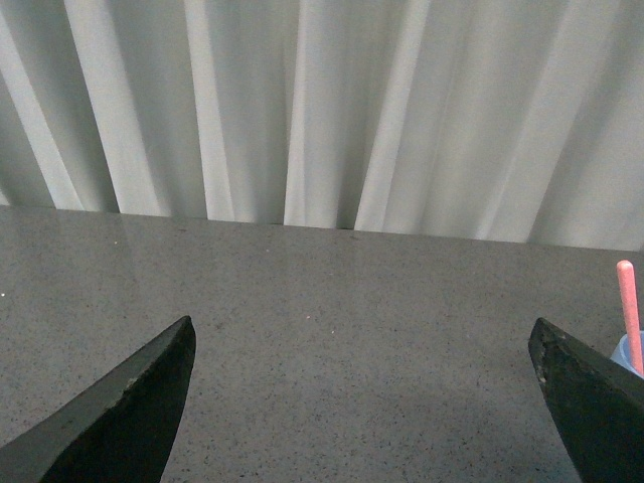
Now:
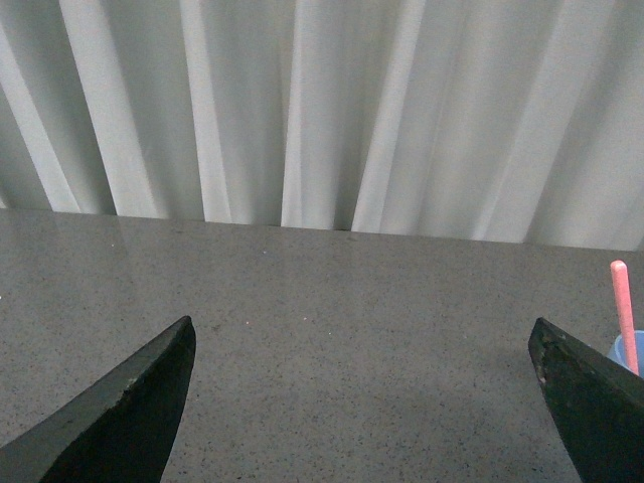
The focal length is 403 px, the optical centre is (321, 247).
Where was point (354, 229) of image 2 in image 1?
[357, 228]
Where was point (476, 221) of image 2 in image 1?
[479, 221]
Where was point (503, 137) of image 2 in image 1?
[507, 137]
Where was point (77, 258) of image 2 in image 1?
[80, 255]
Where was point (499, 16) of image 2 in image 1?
[504, 15]
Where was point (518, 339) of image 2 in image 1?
[521, 339]
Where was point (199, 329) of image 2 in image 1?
[202, 327]
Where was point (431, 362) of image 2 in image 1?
[434, 362]
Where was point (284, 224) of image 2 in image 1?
[287, 223]
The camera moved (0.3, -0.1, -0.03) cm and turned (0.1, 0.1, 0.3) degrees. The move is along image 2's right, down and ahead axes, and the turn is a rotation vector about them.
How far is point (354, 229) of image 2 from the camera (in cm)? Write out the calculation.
Match in image 1: (357, 228)
Lens distortion: small
With the camera's turn undone = (357, 228) rotated by (-0.1, -0.1, -0.3) degrees = (356, 229)
Parallax in x = 356 - 354 = 2 px, too small to triangulate
Depth ~ 67.8 cm
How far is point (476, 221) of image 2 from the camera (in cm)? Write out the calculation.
Match in image 1: (479, 221)
Lens distortion: small
With the camera's turn undone = (479, 221) rotated by (-0.1, -0.1, -0.3) degrees = (478, 221)
Parallax in x = 478 - 476 = 2 px, too small to triangulate
Depth ~ 66.5 cm
